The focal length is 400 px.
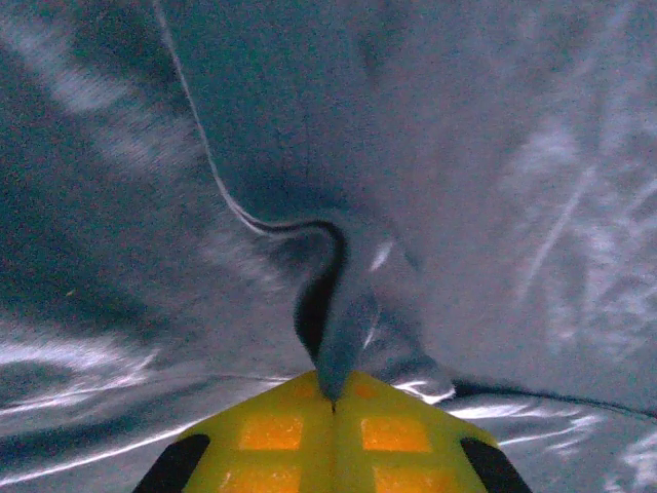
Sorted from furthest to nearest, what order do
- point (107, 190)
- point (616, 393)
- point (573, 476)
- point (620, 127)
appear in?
point (573, 476) → point (616, 393) → point (620, 127) → point (107, 190)

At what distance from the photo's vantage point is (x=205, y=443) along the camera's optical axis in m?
0.062

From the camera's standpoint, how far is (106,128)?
0.281 ft

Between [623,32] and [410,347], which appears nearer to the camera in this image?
[623,32]

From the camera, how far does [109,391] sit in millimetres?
120

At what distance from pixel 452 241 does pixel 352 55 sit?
0.071m

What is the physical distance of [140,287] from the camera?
106 mm

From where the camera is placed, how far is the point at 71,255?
96 mm

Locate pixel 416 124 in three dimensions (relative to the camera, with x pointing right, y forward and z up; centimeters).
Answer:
(2.4, 11.1, 3.4)

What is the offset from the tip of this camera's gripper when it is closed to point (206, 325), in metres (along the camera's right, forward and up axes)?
(-0.038, 0.027, 0.011)

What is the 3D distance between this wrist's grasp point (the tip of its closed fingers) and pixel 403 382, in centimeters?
7.7

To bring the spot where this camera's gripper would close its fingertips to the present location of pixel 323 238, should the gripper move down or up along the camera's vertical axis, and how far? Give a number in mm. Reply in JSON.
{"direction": "up", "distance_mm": 36}

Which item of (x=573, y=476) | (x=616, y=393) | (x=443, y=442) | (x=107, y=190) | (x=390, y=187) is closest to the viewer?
(x=443, y=442)

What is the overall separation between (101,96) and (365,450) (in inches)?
3.35

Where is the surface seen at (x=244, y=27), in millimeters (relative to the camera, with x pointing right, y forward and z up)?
(-18, 85, 47)

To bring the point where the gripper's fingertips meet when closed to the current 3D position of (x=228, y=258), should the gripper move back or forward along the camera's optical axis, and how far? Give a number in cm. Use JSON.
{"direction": "forward", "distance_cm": 1.8}

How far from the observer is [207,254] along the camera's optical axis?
0.109 meters

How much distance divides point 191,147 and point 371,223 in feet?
0.182

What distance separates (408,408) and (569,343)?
168 mm

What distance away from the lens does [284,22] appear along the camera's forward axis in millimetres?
87

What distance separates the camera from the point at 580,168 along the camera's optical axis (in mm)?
142

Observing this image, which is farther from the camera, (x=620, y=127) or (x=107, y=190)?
(x=620, y=127)

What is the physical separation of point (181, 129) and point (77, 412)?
0.301ft

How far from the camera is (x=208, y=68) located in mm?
87

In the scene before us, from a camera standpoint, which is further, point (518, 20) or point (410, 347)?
point (410, 347)

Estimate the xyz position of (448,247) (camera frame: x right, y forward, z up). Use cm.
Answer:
(4.1, 13.8, 0.0)

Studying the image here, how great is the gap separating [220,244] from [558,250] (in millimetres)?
133
